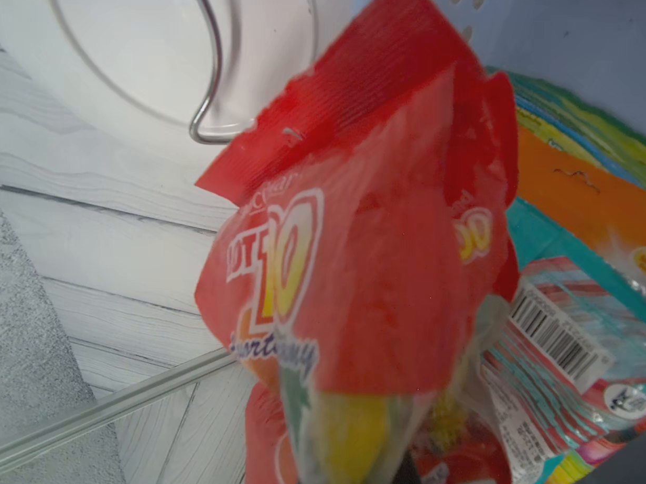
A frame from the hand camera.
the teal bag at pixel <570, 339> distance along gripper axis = 33mm
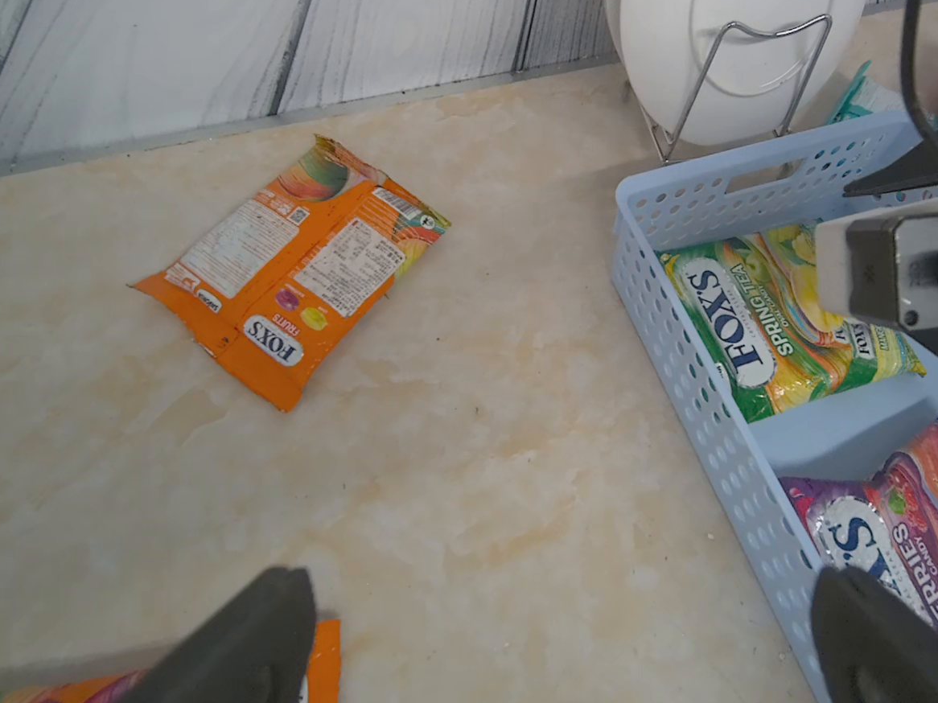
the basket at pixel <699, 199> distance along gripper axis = 287mm
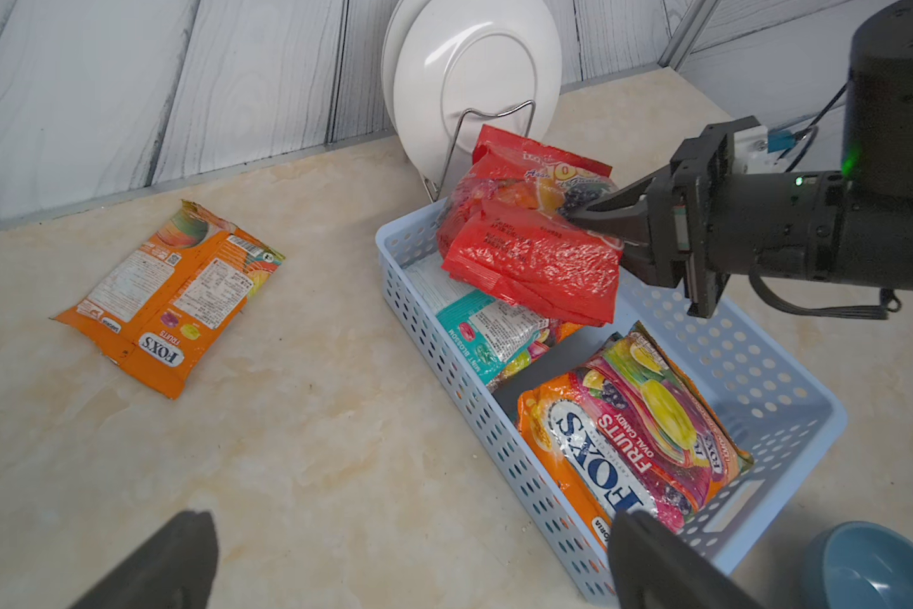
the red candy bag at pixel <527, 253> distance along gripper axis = 211mm
